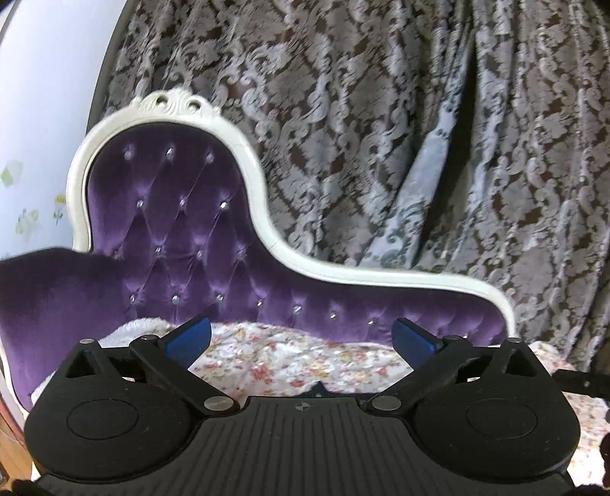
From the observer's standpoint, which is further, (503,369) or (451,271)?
(451,271)

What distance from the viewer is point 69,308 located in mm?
377

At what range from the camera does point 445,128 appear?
0.518 metres

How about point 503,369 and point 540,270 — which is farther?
point 540,270

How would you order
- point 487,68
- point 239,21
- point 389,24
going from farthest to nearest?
point 239,21 → point 389,24 → point 487,68

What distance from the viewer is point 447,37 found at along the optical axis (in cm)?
46.3

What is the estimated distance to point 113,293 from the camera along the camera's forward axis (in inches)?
19.47

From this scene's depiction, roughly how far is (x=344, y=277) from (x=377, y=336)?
165 mm

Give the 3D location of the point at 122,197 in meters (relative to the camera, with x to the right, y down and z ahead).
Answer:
(-0.375, -0.120, 0.505)

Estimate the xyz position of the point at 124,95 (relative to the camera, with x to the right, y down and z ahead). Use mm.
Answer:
(-485, -437, 581)

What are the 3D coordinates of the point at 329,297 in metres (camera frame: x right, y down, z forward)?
(0.067, 0.100, 0.662)

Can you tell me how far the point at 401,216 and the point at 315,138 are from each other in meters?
0.259

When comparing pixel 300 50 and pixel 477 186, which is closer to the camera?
pixel 477 186

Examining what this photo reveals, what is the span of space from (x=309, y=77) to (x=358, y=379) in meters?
0.644

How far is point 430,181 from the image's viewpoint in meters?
0.570

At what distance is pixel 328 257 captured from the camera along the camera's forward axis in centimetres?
72.2

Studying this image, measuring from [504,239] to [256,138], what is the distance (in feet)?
2.324

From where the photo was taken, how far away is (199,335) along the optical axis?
0.370 ft

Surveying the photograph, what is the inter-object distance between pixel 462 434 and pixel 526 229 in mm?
801

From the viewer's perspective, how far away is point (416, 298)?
25.30 inches

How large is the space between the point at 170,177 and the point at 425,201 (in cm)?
56.5

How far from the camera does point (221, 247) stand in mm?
626

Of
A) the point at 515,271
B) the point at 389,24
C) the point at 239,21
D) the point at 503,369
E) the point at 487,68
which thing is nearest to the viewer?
the point at 503,369
